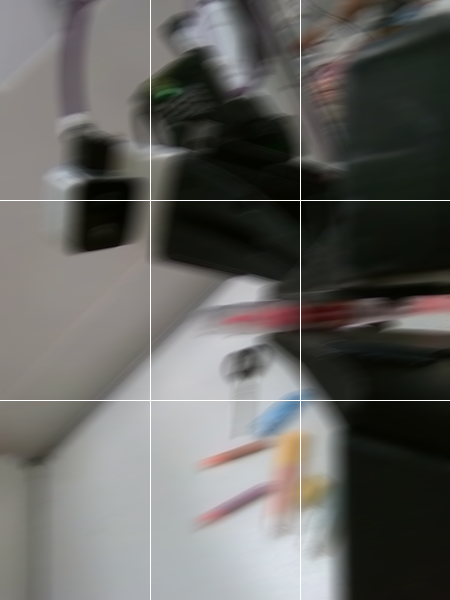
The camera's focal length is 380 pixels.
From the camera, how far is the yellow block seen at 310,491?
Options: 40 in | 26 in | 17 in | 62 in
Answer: 17 in
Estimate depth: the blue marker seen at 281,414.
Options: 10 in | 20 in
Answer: 20 in
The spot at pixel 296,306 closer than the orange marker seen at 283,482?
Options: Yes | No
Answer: Yes
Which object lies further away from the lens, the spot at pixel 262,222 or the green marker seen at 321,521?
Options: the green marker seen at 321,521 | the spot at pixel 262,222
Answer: the green marker seen at 321,521
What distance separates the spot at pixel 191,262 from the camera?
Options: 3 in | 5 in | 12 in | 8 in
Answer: 8 in
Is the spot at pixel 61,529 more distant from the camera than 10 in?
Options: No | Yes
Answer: Yes
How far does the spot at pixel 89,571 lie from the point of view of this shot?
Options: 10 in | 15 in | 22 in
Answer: 22 in
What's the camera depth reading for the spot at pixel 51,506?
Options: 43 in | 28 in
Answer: 28 in
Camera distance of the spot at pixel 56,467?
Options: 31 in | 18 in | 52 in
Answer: 31 in
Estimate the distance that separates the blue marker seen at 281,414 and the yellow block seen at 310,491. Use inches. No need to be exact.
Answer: 4 in.
